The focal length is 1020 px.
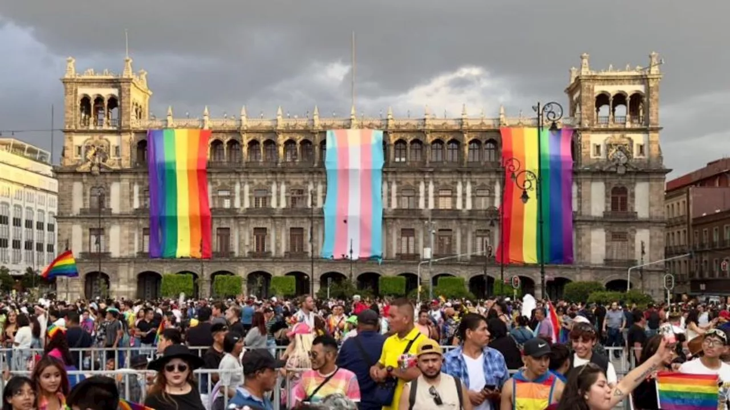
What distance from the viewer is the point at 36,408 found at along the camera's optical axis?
7789mm

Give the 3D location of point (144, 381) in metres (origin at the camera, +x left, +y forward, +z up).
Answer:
(2.40, 11.05, -1.92)

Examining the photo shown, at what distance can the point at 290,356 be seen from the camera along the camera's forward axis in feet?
42.0

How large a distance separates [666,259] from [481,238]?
1308 centimetres

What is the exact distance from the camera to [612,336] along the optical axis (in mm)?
26656

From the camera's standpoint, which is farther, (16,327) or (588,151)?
(588,151)

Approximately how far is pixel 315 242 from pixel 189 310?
3669 cm

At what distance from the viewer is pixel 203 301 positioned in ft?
133

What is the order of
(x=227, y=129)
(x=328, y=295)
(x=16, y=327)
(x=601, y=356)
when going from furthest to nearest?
(x=227, y=129) > (x=328, y=295) > (x=16, y=327) > (x=601, y=356)

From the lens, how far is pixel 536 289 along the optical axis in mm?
68562

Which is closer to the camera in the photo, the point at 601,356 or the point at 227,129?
the point at 601,356

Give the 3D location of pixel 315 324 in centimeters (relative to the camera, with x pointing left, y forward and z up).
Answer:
(77, 1591, -188)

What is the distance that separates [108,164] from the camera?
71812 mm

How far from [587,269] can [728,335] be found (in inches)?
2307

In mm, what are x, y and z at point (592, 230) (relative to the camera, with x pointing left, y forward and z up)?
(-15464, 68938, -1723)

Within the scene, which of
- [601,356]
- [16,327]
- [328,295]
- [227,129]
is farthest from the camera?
[227,129]

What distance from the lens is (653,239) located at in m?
68.9

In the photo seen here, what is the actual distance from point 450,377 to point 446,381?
0.08 meters

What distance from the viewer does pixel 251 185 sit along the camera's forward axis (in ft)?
235

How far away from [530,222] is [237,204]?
20.5 meters

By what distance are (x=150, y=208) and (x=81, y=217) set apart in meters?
5.74

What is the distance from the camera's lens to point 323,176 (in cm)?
7100

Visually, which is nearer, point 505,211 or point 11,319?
point 11,319
